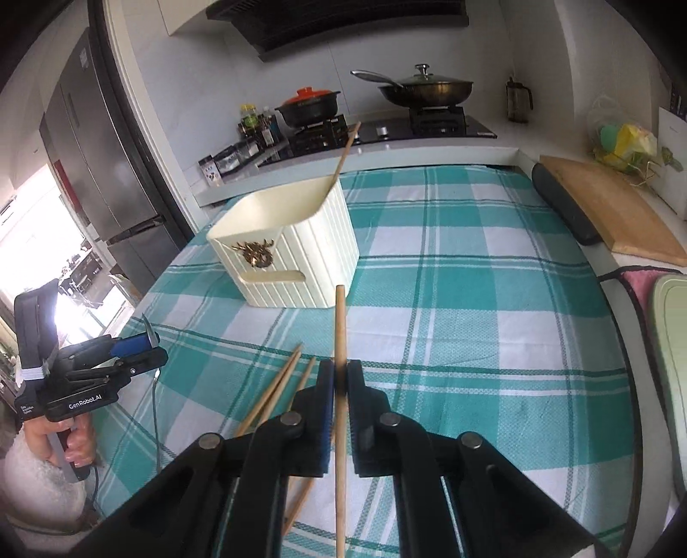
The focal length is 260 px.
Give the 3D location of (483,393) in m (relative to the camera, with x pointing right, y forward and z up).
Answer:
(0.134, 0.206, -0.090)

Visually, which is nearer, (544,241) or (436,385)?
(436,385)

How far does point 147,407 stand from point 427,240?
0.492 meters

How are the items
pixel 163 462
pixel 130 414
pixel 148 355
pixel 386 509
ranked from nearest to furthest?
1. pixel 386 509
2. pixel 148 355
3. pixel 163 462
4. pixel 130 414

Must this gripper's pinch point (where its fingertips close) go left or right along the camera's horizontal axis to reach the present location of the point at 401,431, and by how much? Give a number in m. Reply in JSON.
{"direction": "right", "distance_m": 0.017}

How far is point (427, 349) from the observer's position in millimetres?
258

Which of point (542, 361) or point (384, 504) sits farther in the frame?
point (542, 361)

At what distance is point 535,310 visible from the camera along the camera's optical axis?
9.61 inches

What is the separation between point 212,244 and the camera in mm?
295

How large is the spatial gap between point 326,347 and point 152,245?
1.163 meters

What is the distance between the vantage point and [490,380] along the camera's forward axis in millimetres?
211

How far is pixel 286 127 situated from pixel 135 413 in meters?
1.288

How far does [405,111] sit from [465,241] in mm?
914

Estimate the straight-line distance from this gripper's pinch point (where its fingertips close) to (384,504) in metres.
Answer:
0.142

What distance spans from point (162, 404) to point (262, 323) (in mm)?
193

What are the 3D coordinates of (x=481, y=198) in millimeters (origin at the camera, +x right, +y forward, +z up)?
(274, 429, 189)

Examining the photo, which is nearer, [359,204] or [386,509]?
[386,509]

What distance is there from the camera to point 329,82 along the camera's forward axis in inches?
34.99

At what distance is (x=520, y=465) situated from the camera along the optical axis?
14.7 centimetres

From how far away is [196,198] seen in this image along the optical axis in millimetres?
822

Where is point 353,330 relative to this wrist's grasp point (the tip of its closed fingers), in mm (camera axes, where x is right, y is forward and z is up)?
(16, 173, -2)

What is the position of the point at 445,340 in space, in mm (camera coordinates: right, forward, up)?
(112, 259, -45)

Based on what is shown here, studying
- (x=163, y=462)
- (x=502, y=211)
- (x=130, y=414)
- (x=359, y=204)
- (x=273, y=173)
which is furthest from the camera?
(x=273, y=173)

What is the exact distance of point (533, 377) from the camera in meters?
0.196

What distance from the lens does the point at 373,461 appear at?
63 millimetres

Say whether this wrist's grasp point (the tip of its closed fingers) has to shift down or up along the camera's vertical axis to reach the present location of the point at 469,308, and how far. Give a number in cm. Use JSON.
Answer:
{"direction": "up", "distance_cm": 2.3}

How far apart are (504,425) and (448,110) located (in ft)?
2.820
